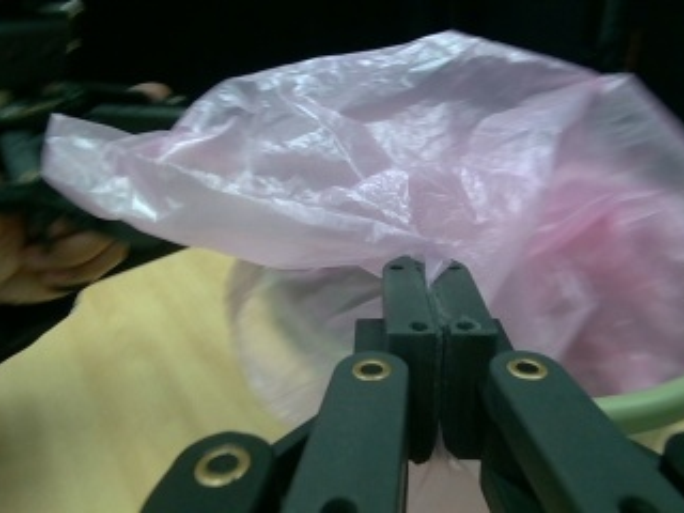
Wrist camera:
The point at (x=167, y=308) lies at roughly 0.53 metres from the camera.
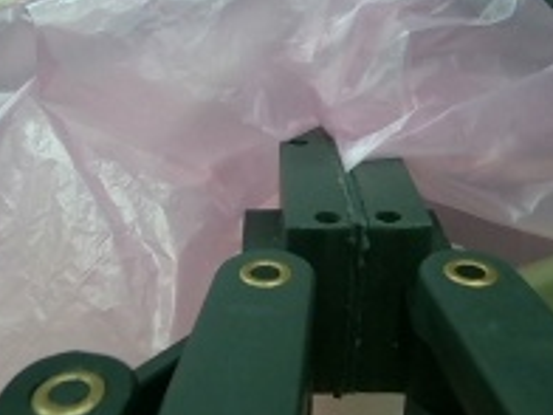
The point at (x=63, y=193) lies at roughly 0.16 metres from the camera.
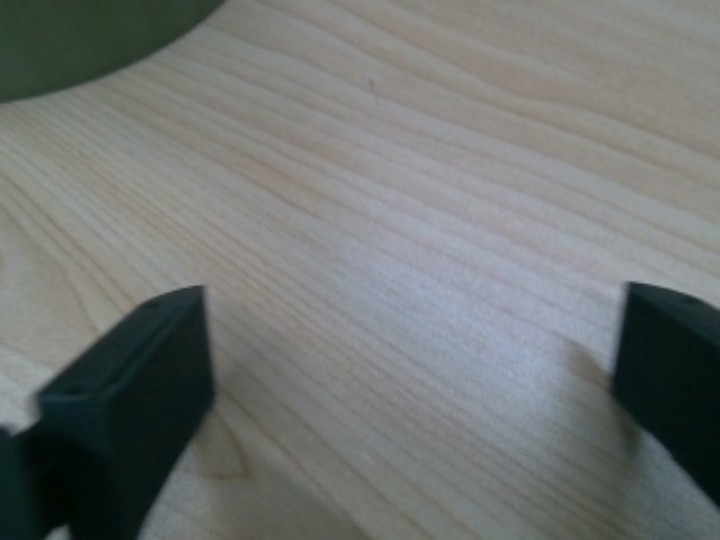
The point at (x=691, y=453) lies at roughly 0.07 metres from the camera.
